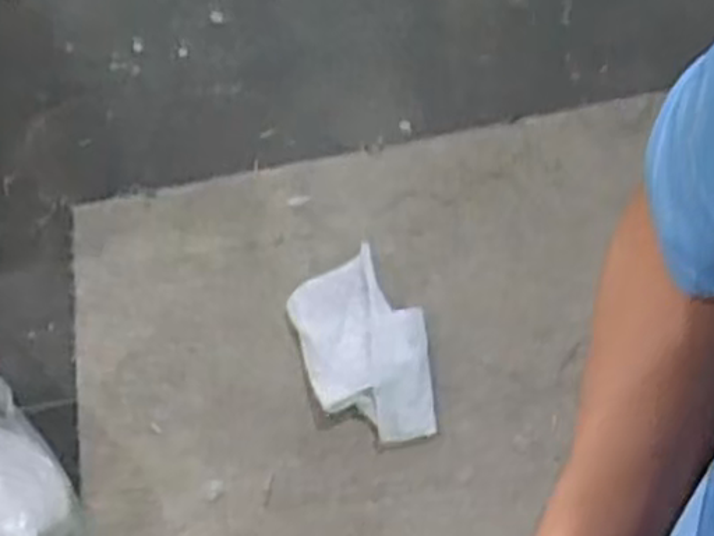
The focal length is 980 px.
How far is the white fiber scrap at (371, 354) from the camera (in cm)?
150.7
